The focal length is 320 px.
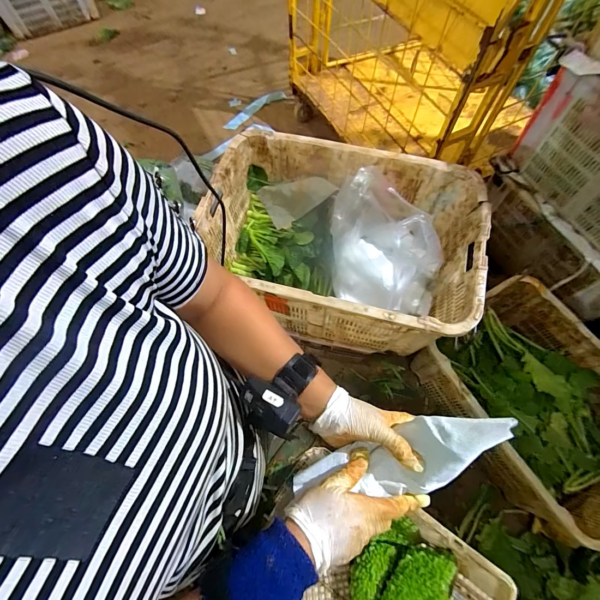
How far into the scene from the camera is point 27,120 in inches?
6.25

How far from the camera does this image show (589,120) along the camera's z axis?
2.750 feet

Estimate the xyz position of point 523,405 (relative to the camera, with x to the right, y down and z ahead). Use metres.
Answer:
(0.714, 0.336, 1.018)

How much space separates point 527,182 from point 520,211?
0.330 feet

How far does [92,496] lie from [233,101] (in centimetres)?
225.3

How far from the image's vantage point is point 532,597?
97.6 centimetres

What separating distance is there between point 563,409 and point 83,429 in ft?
4.329

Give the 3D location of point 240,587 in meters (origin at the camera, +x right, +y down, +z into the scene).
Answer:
(-0.051, 0.246, 0.274)

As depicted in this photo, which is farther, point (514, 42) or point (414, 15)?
point (414, 15)

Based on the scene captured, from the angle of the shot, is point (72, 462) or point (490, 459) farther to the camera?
point (490, 459)

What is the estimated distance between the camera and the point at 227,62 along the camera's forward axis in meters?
2.101

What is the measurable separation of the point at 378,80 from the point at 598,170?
4.127 feet

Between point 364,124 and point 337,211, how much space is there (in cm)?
95.4

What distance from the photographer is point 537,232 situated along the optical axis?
1109mm

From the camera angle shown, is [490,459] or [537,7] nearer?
[537,7]

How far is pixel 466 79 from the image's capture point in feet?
2.774

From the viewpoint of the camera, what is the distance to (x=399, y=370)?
1.336 metres

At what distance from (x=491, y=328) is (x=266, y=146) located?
3.309ft

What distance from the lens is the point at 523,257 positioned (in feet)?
3.894

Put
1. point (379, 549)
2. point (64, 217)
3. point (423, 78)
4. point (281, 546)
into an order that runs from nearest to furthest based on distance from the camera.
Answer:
point (64, 217) < point (281, 546) < point (379, 549) < point (423, 78)

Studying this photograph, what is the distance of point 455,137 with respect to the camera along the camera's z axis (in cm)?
104.8

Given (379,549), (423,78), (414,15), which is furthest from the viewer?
(423,78)

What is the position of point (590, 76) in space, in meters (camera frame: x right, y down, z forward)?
(0.716, -0.552, 0.788)
